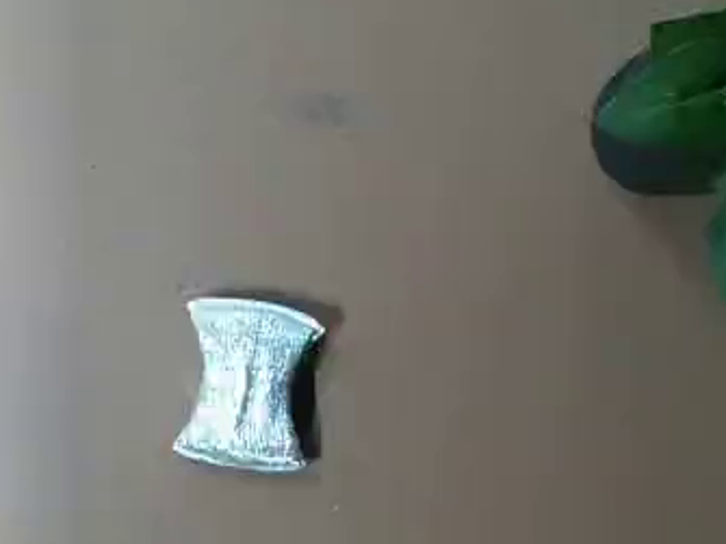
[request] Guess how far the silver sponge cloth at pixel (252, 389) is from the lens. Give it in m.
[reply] Roughly 0.578 meters from the viewpoint.
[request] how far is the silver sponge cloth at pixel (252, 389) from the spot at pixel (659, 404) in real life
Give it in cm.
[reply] Straight line: 29.3 centimeters.
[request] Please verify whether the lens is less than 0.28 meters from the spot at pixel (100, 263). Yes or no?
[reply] No
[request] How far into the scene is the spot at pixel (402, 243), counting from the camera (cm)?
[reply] It's roughly 60.1 centimeters from the lens.
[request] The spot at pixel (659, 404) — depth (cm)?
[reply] About 62.6 centimeters from the camera.
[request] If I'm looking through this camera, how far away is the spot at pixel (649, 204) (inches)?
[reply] Its depth is about 24.3 inches.
